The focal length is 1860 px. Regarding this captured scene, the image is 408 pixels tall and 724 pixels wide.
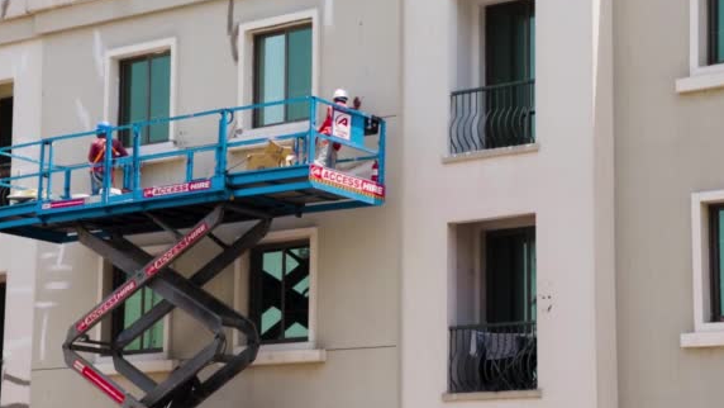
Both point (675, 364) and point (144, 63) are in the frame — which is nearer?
point (675, 364)

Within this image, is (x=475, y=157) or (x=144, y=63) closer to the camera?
(x=475, y=157)

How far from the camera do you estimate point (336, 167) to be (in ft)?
91.9

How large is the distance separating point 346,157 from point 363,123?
866 mm

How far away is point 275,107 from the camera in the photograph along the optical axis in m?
30.1

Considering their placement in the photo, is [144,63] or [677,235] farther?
[144,63]

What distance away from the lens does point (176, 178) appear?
101ft

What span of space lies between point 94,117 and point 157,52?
5.25 feet

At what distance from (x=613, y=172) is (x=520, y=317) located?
2.60 metres

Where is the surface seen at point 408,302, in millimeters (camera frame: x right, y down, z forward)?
(688, 1461, 27708)

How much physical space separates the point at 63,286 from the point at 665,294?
11.2 metres

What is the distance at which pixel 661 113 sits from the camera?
26153mm

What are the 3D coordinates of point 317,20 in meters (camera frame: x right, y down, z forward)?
(-0.72, -2.92, 29.63)

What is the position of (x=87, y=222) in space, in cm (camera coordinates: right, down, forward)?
(-438, 29, 2969)

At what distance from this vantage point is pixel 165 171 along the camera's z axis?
30.9 m

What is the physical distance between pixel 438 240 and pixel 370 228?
1.30 metres

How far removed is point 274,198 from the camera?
27761 mm

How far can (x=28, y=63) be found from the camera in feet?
110

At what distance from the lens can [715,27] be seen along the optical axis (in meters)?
26.2

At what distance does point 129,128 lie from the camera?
96.0 feet

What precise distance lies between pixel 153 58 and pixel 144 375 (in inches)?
229
